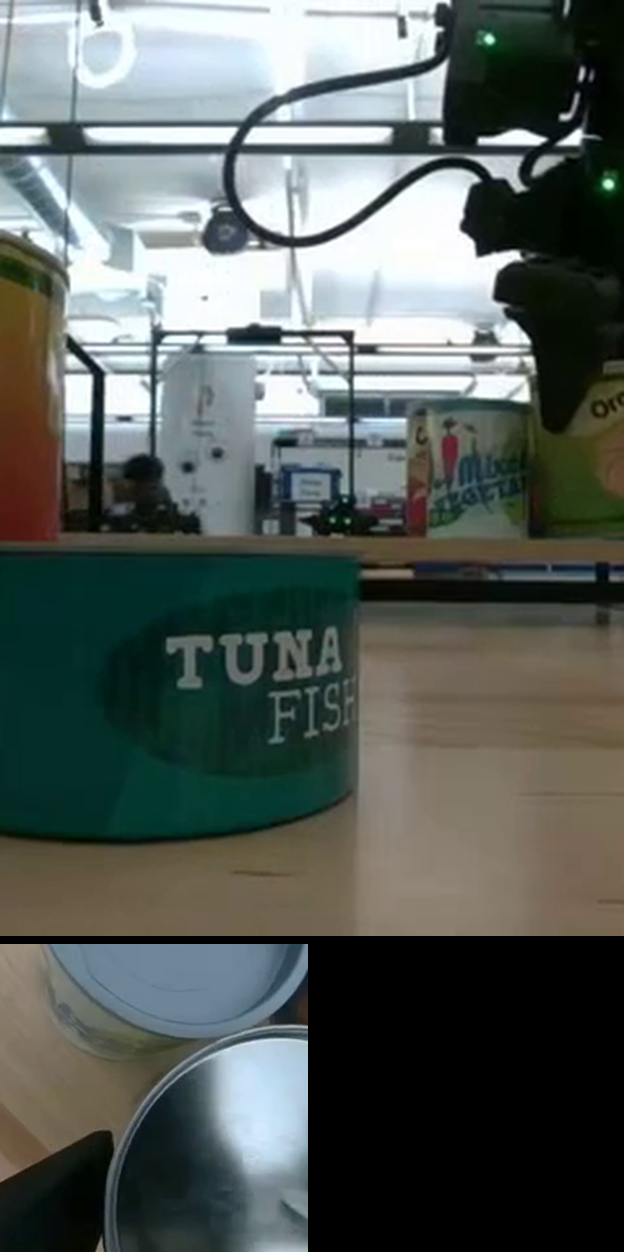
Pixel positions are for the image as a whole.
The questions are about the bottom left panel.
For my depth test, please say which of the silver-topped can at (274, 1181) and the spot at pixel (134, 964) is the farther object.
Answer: the spot at pixel (134, 964)
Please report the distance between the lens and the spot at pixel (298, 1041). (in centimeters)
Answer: 8.1 centimeters
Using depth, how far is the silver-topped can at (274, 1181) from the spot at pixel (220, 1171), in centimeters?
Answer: 1.0 centimeters
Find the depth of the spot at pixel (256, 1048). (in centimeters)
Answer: 8.2 centimeters
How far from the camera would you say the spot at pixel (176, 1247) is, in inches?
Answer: 3.2 inches
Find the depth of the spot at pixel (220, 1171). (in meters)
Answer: 0.082 meters
